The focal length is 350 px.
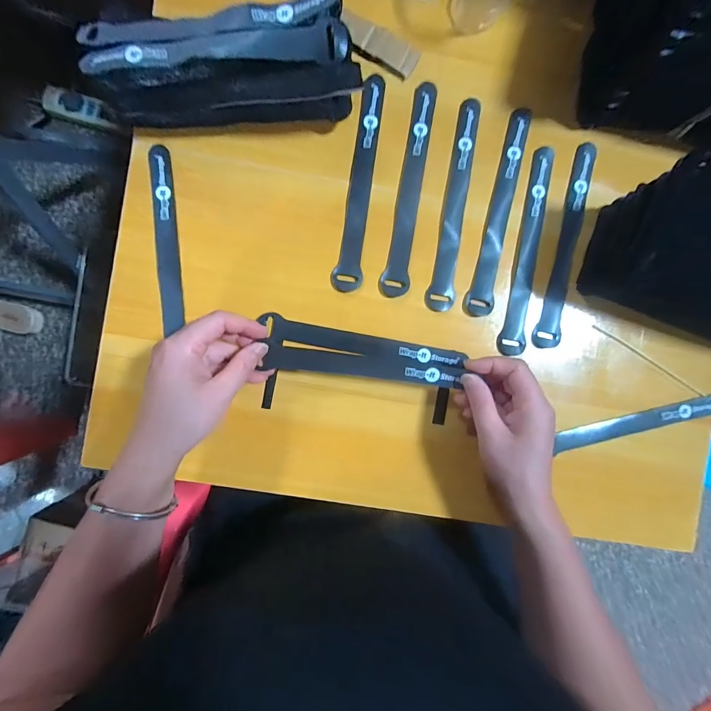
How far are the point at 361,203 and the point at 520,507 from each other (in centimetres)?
30.0

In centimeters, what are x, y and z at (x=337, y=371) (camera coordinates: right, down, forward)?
(-1.7, 1.6, 34.3)

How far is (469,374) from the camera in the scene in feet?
0.983

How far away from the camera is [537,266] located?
1.152 feet

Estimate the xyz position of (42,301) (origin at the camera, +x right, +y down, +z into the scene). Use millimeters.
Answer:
(-738, -126, 834)

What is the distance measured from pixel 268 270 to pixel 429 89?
23.9cm

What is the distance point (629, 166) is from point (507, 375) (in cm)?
27.2

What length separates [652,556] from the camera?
3.208 feet

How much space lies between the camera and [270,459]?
1.121ft

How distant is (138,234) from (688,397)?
0.564 m

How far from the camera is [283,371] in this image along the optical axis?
13.17 inches

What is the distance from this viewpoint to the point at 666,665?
106.7 cm

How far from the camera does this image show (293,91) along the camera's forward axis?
0.290 metres

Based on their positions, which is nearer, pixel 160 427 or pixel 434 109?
pixel 160 427

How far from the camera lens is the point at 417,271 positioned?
1.114 feet

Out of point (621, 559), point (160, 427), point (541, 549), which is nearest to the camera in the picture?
point (160, 427)

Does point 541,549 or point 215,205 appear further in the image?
point 215,205

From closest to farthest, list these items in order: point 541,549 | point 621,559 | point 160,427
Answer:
point 160,427
point 541,549
point 621,559

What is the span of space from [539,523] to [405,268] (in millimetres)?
244

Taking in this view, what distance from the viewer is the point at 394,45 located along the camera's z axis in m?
0.347

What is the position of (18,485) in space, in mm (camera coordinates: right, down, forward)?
(-793, 307, 833)

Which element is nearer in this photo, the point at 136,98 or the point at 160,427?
the point at 160,427

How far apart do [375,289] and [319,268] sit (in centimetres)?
5.7
